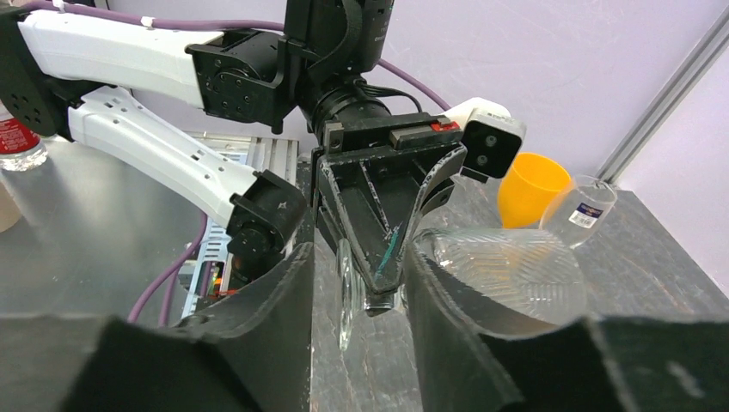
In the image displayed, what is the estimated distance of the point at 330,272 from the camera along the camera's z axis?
0.530 meters

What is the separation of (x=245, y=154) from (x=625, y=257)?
0.710 m

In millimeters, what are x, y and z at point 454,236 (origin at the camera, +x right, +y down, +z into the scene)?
(46, 14, 185)

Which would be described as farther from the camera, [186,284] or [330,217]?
[186,284]

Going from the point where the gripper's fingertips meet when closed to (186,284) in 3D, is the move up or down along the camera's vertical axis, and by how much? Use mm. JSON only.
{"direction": "down", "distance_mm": 82}

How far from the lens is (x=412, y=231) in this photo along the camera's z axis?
20.8 cm

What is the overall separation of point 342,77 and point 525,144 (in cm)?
64.6

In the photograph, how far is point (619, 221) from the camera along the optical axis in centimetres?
73.4

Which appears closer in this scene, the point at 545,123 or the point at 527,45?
the point at 527,45

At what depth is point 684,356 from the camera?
0.104 ft

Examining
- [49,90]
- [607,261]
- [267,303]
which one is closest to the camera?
[267,303]

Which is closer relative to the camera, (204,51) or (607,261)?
(204,51)

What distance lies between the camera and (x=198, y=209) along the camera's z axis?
0.567 meters

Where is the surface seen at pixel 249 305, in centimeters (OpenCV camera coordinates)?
(-2.6, 2.2, 8.4)

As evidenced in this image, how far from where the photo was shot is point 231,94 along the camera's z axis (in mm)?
290

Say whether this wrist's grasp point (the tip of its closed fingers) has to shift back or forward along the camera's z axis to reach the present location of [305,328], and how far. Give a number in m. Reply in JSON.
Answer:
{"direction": "back", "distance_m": 0.038}

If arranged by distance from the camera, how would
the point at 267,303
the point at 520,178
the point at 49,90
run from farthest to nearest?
the point at 520,178 > the point at 49,90 > the point at 267,303

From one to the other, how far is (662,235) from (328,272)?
0.668 metres

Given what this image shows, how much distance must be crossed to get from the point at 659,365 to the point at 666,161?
0.939m

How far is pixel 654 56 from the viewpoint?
683mm

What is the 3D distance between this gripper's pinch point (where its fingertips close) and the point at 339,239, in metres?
0.064

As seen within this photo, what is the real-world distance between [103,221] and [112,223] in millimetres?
13

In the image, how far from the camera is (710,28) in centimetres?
65.4

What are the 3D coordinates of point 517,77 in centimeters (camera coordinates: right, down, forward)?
(29.0, -24.3, 68.9)

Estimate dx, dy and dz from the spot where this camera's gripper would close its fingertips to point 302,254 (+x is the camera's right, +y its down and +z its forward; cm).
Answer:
(-1.9, -0.1, -2.4)

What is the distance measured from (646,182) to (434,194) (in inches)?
30.65

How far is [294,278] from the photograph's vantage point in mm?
102
